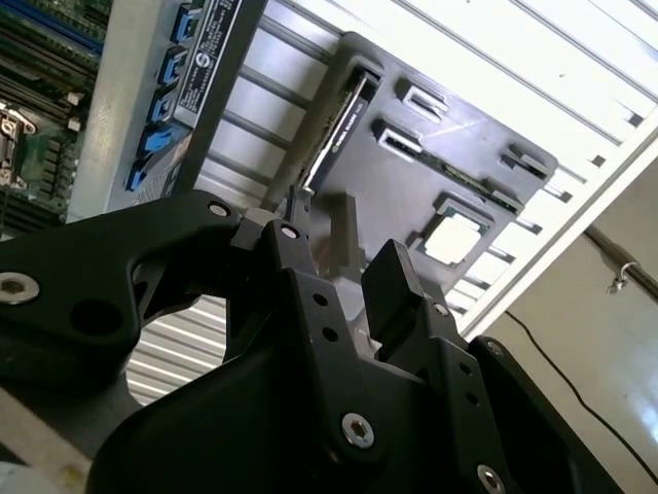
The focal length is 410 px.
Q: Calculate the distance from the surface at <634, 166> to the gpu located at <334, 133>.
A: roughly 0.289 m
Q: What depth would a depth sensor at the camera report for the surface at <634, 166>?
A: roughly 0.364 m
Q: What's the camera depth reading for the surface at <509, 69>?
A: roughly 0.322 m
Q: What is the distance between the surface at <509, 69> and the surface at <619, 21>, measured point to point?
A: roughly 0.083 m
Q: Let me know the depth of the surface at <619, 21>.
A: roughly 0.305 m
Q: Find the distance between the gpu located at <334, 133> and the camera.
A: roughly 0.271 m
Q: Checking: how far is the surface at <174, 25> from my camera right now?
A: roughly 0.175 m
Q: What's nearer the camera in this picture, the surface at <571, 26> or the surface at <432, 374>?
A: the surface at <432, 374>
